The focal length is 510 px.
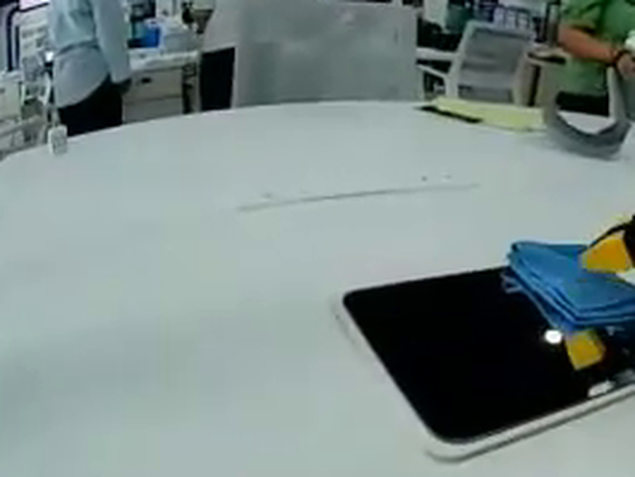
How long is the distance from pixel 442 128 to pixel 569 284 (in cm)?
64.1

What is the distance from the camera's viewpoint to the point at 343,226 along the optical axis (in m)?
0.509

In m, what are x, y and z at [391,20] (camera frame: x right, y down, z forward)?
(0.164, -0.582, 1.245)

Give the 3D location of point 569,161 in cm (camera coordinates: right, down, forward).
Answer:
(41.7, -14.9, 79.2)

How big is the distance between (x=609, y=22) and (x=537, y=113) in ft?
1.959

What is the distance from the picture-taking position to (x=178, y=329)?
356 millimetres

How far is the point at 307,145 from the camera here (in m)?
0.798

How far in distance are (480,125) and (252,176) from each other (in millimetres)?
546

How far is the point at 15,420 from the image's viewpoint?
277 mm

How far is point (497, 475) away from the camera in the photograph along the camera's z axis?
226mm

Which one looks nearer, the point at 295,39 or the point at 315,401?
the point at 315,401

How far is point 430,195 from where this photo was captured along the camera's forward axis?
59.2 centimetres

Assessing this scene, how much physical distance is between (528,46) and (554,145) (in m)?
2.327

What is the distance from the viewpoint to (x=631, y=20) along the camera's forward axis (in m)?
1.337

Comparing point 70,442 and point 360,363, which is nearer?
point 70,442

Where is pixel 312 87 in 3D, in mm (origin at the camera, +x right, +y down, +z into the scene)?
(-24, -378, 1233)

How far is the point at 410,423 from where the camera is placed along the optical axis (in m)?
0.263

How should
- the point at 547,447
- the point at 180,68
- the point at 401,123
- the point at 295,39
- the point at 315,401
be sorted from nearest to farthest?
the point at 547,447 < the point at 315,401 < the point at 401,123 < the point at 295,39 < the point at 180,68

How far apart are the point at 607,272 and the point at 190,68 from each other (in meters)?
2.879

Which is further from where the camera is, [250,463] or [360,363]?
[360,363]

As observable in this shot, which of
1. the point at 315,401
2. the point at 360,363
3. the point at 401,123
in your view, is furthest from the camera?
the point at 401,123

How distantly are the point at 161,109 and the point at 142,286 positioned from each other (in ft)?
8.889

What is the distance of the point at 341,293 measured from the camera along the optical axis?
1.284 ft
